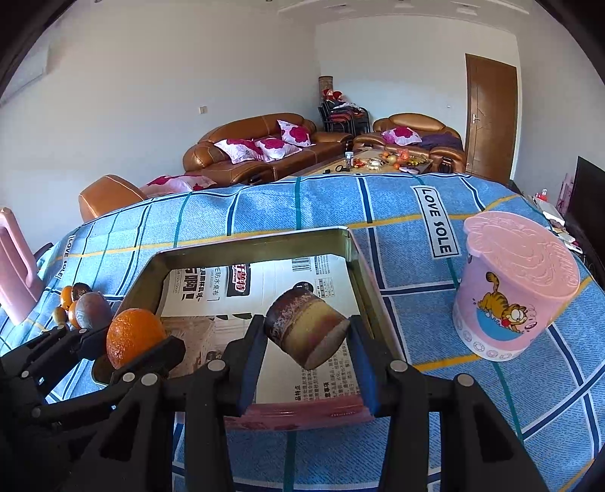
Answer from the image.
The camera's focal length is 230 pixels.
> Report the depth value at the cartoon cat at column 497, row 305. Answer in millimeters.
105
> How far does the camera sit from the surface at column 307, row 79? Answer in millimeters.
3069
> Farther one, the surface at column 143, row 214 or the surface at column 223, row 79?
surface at column 223, row 79
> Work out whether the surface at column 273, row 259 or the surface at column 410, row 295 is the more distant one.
surface at column 273, row 259
